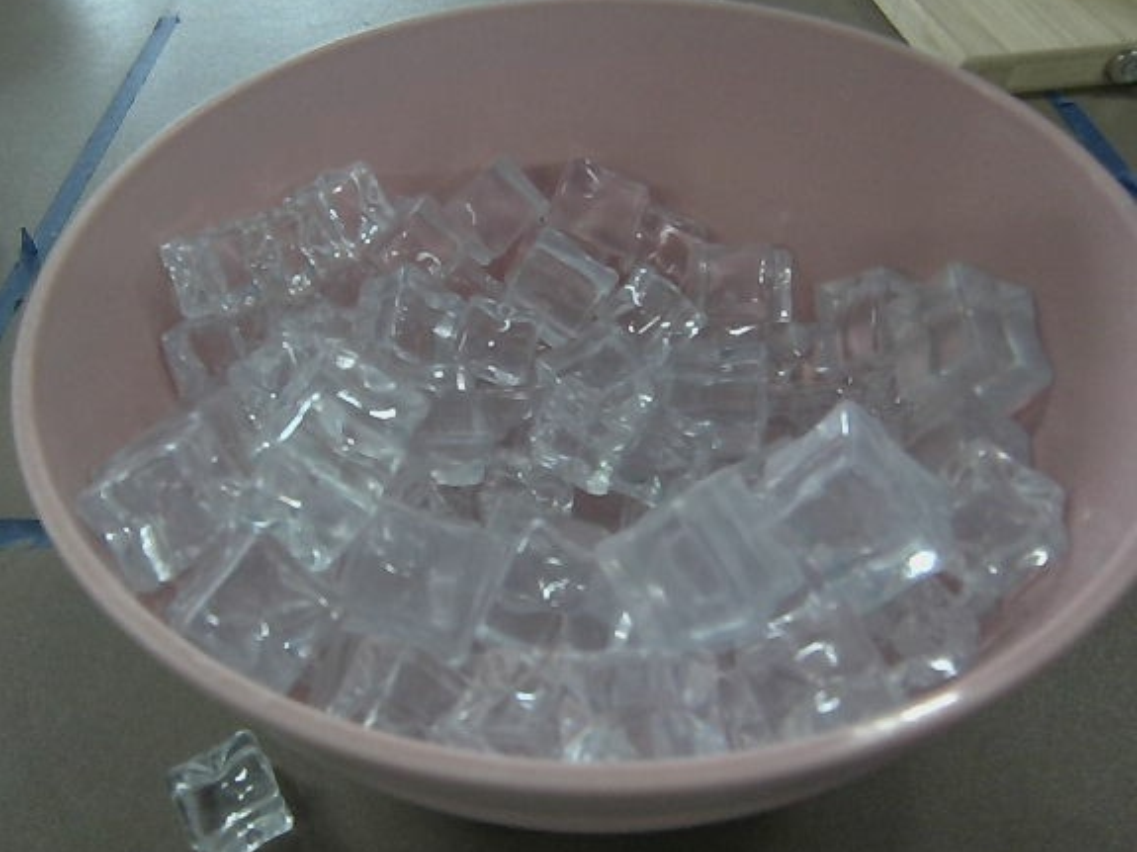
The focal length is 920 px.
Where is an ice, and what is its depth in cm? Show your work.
Position in the image: (224, 795)
Edges: (184, 828), (274, 778)
Apparent size = √((274 - 184)² + (828 - 778)²) = 103 px
Actual size ≈ 2.1 cm
Distance = focal length × actual size / apparent size = 920 × 2.1 / 103 = 18.8 cm
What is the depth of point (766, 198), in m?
0.238
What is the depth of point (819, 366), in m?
0.211
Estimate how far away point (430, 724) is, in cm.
13.8
